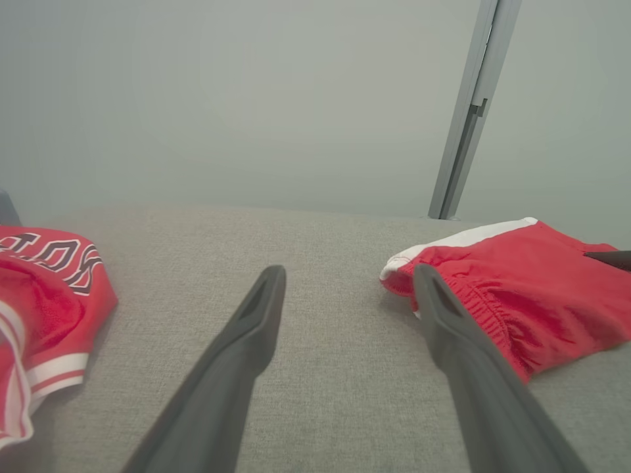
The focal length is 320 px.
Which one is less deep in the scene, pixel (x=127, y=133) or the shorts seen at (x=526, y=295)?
Pretty sure it's the shorts seen at (x=526, y=295).
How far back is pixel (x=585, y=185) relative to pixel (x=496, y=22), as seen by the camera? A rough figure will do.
It's 12 centimetres deeper.
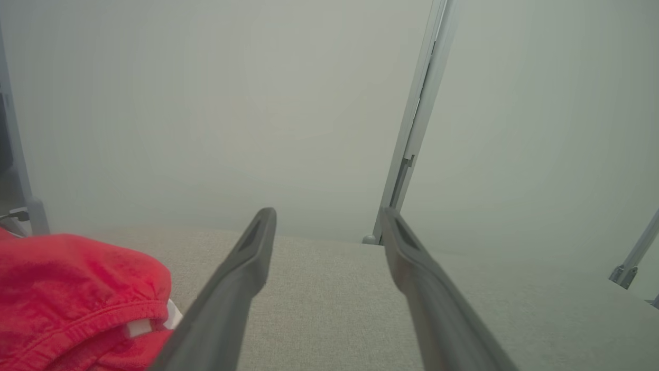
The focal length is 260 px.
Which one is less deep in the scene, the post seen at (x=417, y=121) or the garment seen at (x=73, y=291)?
Pretty sure it's the garment.
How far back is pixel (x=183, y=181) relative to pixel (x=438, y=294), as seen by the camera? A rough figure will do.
It's 61 centimetres deeper.
